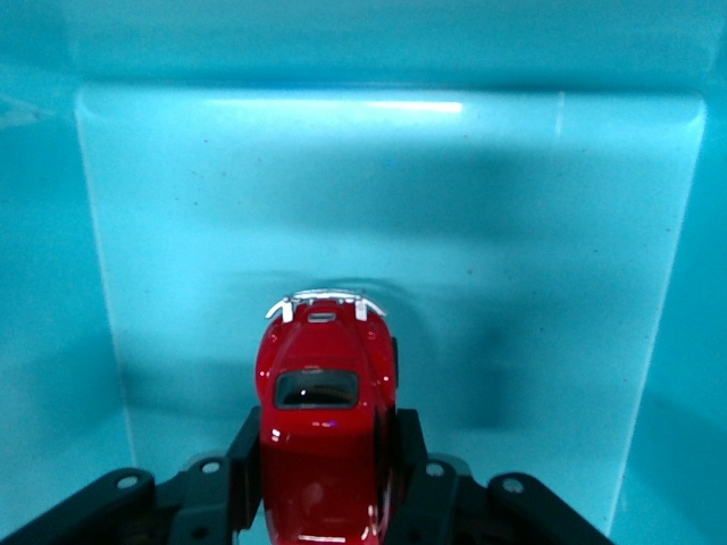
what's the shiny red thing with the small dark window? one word Car
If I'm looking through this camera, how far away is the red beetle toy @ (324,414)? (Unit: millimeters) Its depth is about 122 mm.
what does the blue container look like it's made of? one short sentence It looks like it's made of plastic.
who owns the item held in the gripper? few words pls Can't tell from the photo
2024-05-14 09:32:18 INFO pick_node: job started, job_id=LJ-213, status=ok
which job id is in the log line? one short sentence The job id is LJ-213.
